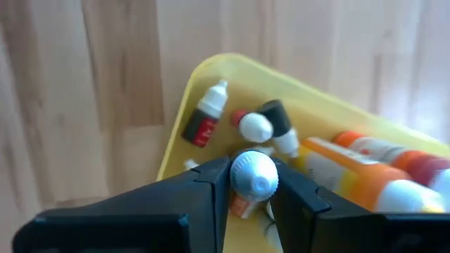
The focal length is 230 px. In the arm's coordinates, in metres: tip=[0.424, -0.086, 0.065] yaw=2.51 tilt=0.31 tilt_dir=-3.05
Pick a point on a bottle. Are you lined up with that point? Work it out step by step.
Bottle: pixel (204, 119)
Where the gripper would land: (221, 137)
Error right in the image ≈ -0.015 m
Error up in the image ≈ 0.016 m
Image right, in the arm's axes = (cos(yaw), sin(yaw)) = (cos(2.51), sin(2.51)) = (-0.807, 0.590)
Image up, in the arm's axes = (-sin(yaw), cos(yaw)) = (-0.590, -0.807)
Move = error right × image right + error up × image up = -0.015 × (-0.807, 0.590) + 0.016 × (-0.590, -0.807) = (0.003, -0.022) m
Goal = tip + move = (0.424, -0.086) + (0.003, -0.022) = (0.427, -0.108) m
Length of the move = √(0.003² + (-0.022)²) = 0.022 m
Lined up (within 0.02 m)? 0.022 ≥ 0.02, so no
